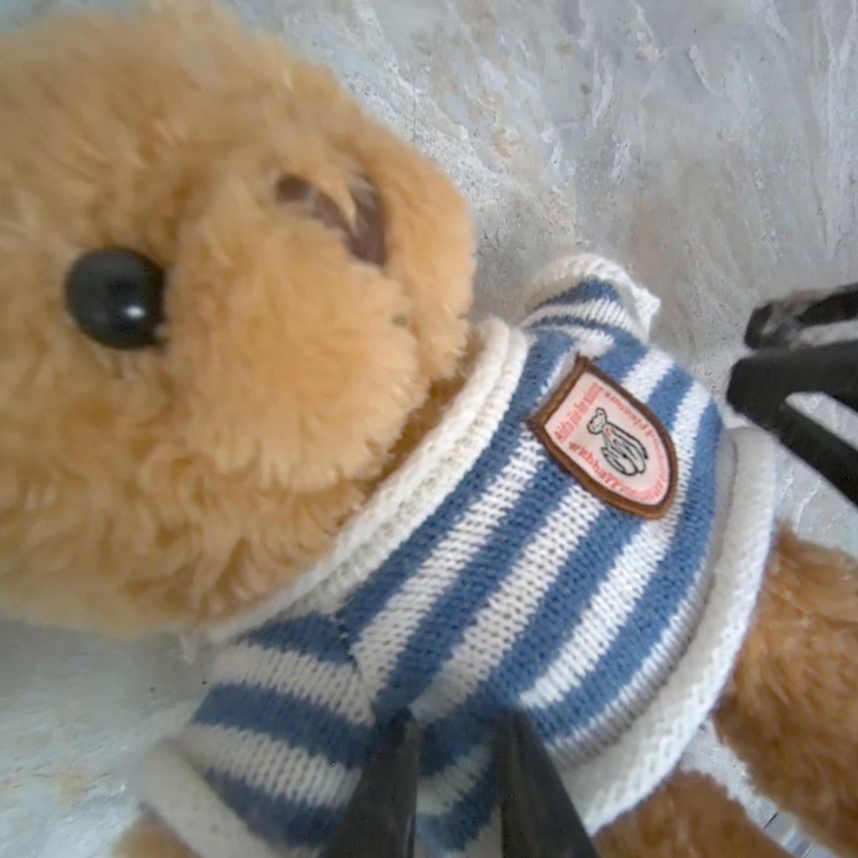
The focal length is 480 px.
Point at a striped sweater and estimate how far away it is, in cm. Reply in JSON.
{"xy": [496, 594], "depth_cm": 9.0}
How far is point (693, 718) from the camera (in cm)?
9.3
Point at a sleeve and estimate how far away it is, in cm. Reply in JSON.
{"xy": [587, 293], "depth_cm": 14.0}
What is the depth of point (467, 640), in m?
0.088
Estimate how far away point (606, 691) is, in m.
0.091
